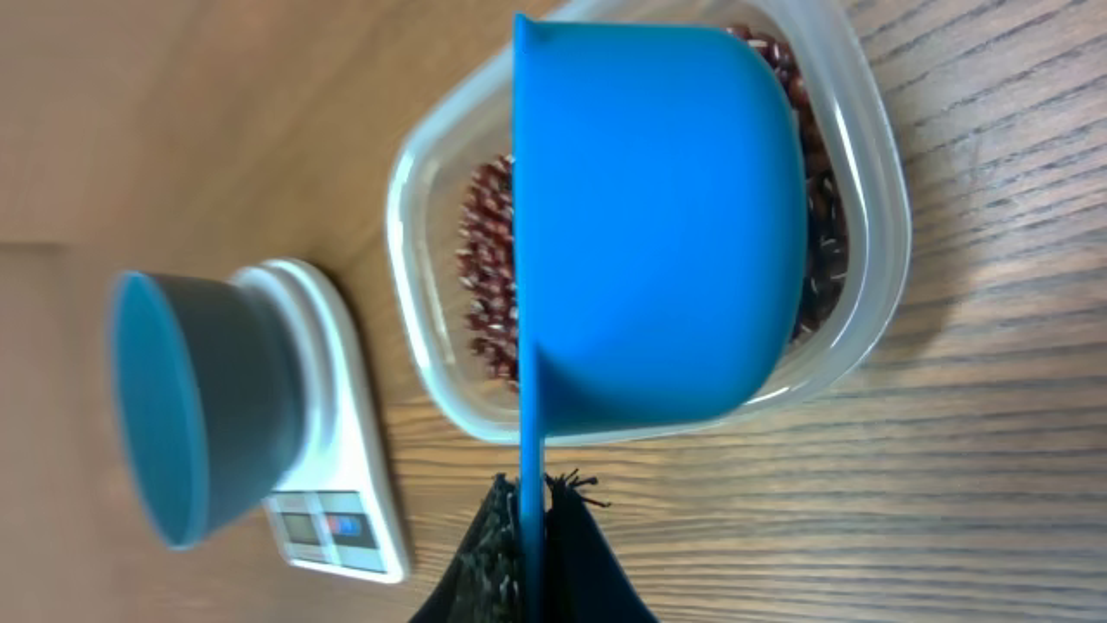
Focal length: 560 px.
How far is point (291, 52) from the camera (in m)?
0.390
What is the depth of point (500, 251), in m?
0.200
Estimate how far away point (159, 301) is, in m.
0.292
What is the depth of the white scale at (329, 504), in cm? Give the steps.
True span ≈ 21.7 cm
Edges: (275, 261), (346, 575)
Span in the image = √((346 - 275)² + (575 - 261)²) = 322 px
Distance from the camera = focal length · true span / span in the image = 560 · 21.7 / 322 = 37.7 cm
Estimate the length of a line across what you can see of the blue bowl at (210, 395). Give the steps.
True span ≈ 13.8 cm
Edges: (190, 278), (230, 522)
Span in the image = √((230 - 190)² + (522 - 278)²) = 247 px
